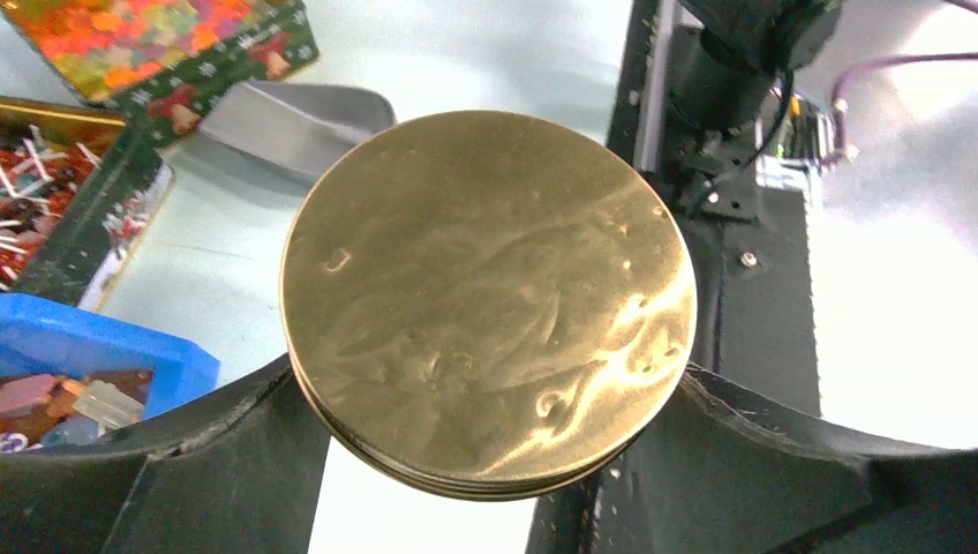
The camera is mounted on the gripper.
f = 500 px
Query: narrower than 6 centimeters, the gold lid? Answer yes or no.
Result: No.
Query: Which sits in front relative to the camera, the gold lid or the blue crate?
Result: The gold lid.
